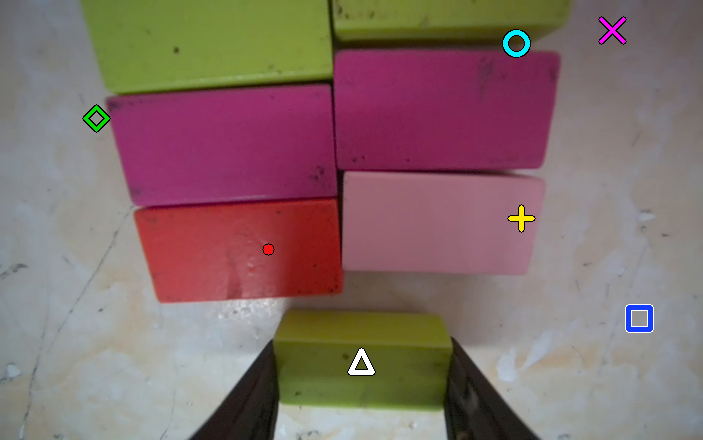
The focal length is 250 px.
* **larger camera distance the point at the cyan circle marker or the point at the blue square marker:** the point at the blue square marker
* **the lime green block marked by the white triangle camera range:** 9 centimeters
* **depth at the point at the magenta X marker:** 8 centimeters
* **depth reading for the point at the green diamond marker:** 8 centimeters
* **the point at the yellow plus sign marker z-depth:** 8 centimeters
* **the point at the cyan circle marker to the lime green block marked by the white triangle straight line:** 11 centimeters
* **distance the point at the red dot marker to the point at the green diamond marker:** 7 centimeters
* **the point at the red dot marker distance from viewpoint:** 8 centimeters
